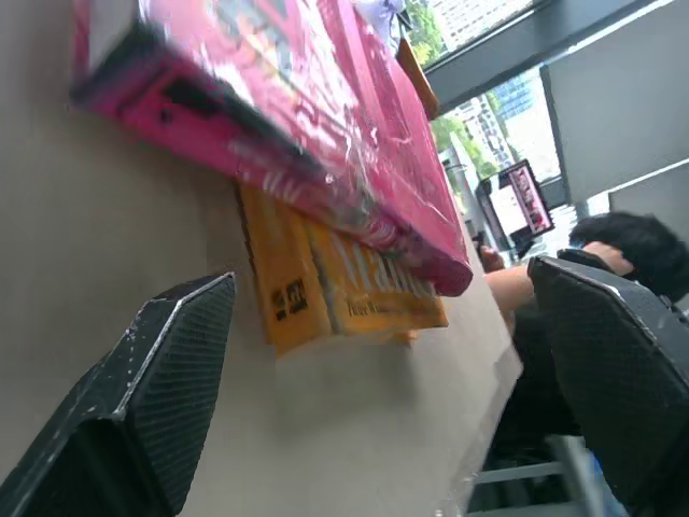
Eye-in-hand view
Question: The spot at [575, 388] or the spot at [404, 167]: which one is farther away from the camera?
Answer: The spot at [404, 167].

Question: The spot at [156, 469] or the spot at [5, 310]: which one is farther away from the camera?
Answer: The spot at [5, 310].

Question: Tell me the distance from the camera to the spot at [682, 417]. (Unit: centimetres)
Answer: 6 centimetres.

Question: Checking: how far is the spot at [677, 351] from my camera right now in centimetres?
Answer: 6 centimetres.

